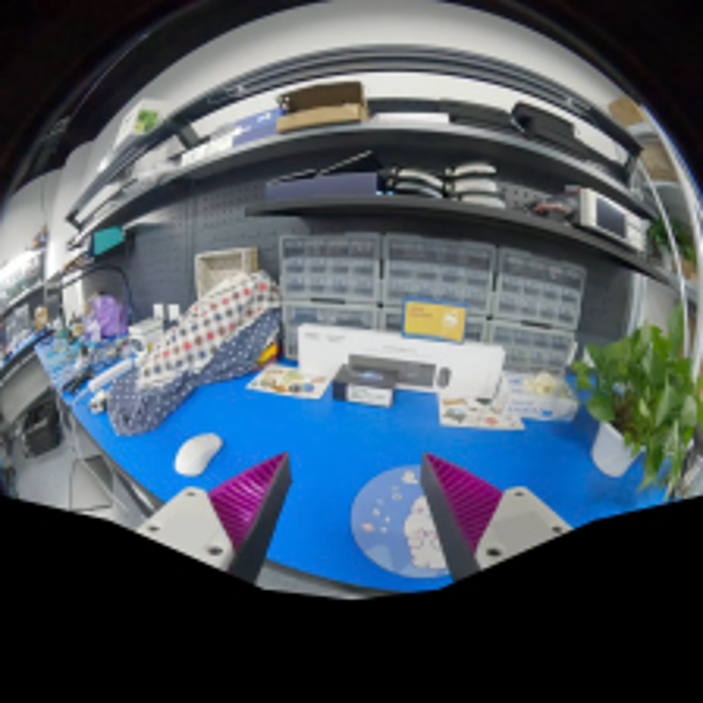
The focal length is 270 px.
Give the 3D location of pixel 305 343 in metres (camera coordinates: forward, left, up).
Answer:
(0.718, 0.122, 0.018)

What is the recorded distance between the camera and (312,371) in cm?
74.3

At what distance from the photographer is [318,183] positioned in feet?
1.809

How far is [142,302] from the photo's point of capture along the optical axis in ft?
3.910

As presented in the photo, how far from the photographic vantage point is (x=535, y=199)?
1.968 ft

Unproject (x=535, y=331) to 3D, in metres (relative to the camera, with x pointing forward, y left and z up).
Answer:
(0.612, -0.486, 0.052)

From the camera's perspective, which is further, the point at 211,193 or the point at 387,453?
the point at 211,193

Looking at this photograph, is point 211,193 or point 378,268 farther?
point 211,193

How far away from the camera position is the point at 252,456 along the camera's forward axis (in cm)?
45.2

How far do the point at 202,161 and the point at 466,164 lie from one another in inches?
30.89

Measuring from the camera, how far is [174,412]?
0.545 metres

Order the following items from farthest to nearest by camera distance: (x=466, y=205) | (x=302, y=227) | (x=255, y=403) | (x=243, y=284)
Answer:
(x=302, y=227), (x=243, y=284), (x=255, y=403), (x=466, y=205)

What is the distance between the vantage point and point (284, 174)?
2.540 feet

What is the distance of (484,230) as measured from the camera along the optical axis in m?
0.693

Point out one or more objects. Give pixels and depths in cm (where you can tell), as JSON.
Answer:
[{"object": "green plant", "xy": [651, 393]}, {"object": "patterned bag", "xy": [189, 340], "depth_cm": 63.0}, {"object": "blue table", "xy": [331, 440], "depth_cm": 50.8}, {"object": "white mouse", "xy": [199, 453], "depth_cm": 40.4}]

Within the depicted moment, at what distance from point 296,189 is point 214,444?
590 mm

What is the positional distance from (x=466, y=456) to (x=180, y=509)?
493 mm

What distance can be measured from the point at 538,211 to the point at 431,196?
25.1 centimetres
